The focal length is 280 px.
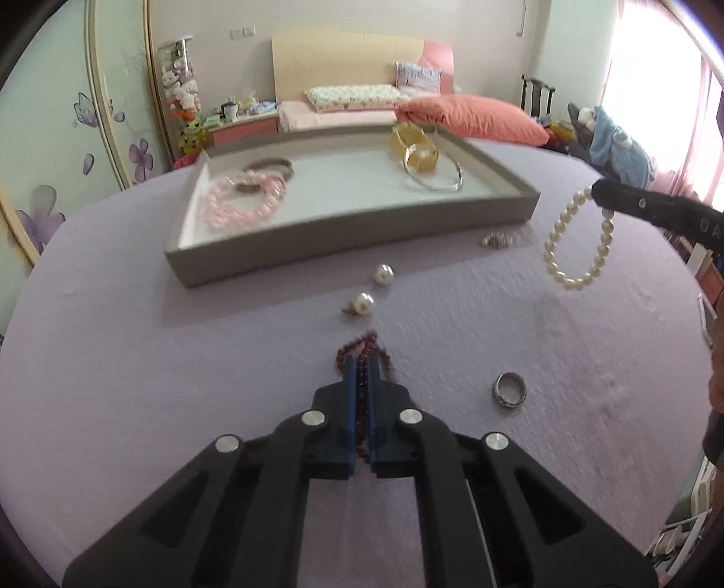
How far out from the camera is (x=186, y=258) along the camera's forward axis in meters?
0.15

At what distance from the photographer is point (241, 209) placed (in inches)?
9.18

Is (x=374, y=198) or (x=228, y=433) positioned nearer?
(x=228, y=433)

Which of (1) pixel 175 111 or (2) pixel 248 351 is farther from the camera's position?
(1) pixel 175 111

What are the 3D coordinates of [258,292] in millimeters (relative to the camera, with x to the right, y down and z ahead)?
(-68, -2, 175)

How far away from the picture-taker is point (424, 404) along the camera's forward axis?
0.438 feet

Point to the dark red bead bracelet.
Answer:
(362, 353)

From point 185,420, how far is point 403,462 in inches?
4.72

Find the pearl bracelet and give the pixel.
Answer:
(575,244)

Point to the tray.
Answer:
[362,226]

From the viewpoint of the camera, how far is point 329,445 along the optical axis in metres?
0.07

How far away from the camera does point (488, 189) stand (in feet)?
0.93

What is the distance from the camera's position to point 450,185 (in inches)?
10.92

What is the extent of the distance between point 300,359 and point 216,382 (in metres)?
0.05

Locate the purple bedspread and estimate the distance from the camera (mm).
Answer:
[181,385], 130 mm

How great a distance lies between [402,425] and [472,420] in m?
0.07

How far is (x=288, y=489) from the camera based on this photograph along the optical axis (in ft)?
0.17

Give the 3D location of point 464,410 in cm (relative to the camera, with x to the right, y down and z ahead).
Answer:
(5.5, 6.1, 13.1)

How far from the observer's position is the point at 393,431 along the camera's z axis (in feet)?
0.26

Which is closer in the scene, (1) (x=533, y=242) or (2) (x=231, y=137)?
(1) (x=533, y=242)

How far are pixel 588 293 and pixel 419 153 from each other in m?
0.23
